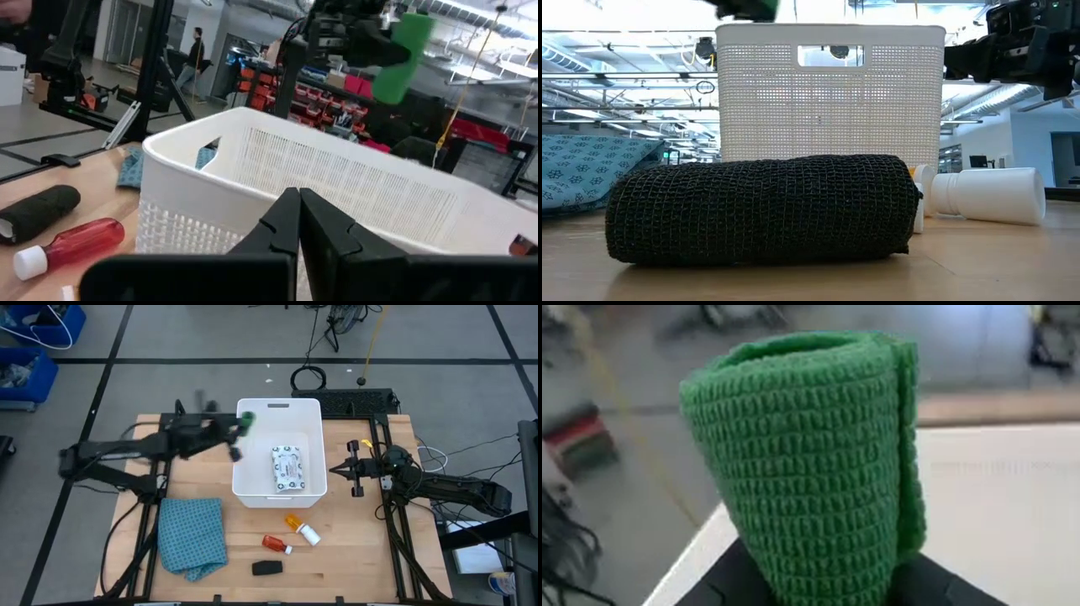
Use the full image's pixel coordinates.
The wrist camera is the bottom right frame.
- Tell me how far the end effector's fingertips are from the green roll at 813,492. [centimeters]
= 4.0
